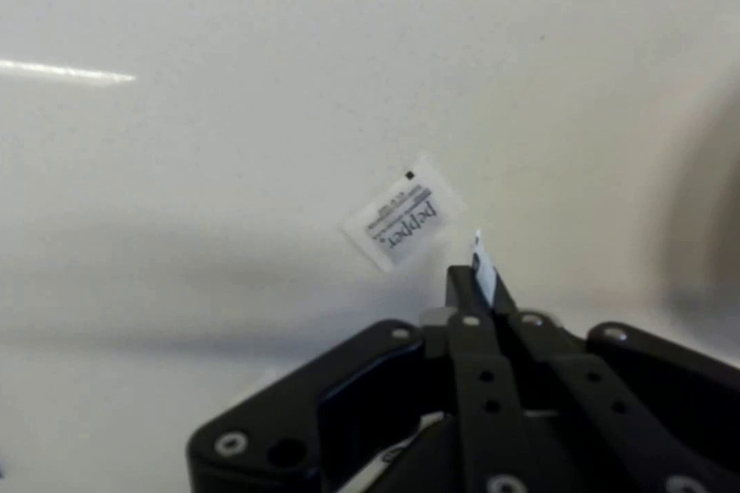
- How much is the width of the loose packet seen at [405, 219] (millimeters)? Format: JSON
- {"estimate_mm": 26}
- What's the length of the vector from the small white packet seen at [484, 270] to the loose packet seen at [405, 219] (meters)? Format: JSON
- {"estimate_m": 0.038}
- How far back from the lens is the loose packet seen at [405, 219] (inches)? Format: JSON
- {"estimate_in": 7.2}
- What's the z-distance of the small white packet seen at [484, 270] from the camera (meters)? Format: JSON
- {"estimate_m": 0.160}
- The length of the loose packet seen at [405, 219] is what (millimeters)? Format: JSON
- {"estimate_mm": 41}
